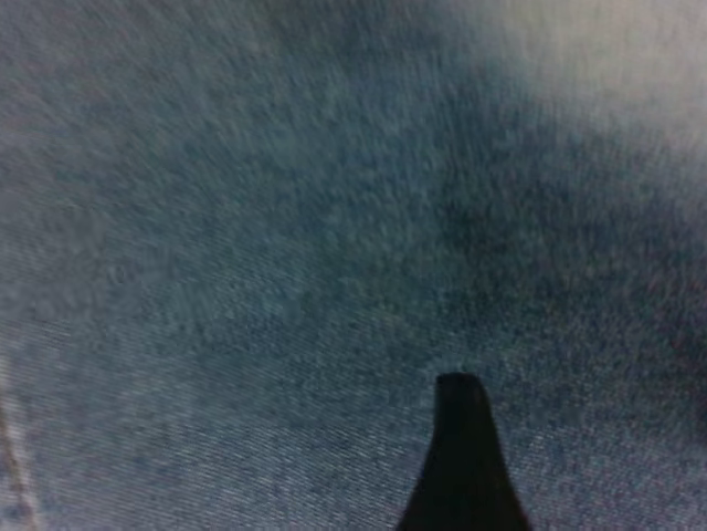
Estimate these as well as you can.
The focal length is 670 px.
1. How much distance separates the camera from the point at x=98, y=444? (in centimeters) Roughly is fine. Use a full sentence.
In this image, the depth of the point at x=98, y=444 is roughly 16 centimeters.
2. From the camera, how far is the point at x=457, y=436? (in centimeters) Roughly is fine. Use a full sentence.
Relative to the camera, the point at x=457, y=436 sits at a depth of 10 centimeters.
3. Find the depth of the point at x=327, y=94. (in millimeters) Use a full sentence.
The distance between the lens and the point at x=327, y=94 is 139 millimeters.
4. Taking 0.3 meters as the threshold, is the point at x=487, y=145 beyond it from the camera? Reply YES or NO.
NO
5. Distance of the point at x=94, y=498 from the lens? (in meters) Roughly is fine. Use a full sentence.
In camera coordinates, the point at x=94, y=498 has a depth of 0.16 meters.
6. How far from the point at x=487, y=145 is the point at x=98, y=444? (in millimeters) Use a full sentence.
In the real scene, the point at x=98, y=444 and the point at x=487, y=145 are separated by 111 millimeters, point to point.
